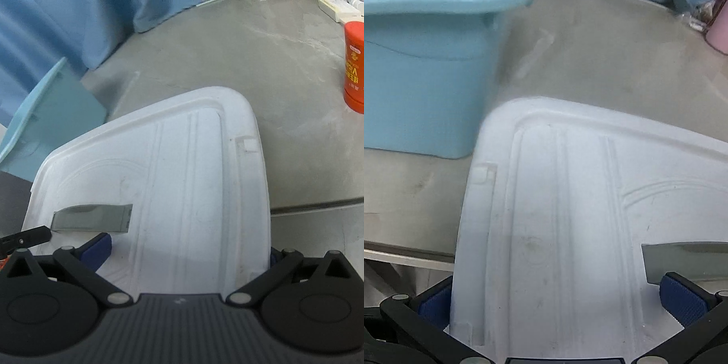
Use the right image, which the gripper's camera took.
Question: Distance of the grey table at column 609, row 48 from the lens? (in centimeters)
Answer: Estimated at 46.6 centimeters.

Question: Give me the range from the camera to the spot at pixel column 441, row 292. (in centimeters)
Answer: It's about 10.5 centimeters away.

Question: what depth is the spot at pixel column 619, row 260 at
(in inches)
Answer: Somewhere near 5.5 inches.

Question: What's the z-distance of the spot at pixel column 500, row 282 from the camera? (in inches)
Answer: Roughly 4.5 inches from the viewpoint.

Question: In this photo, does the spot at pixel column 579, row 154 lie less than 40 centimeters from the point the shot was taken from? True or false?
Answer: True

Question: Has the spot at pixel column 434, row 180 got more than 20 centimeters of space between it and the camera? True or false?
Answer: True

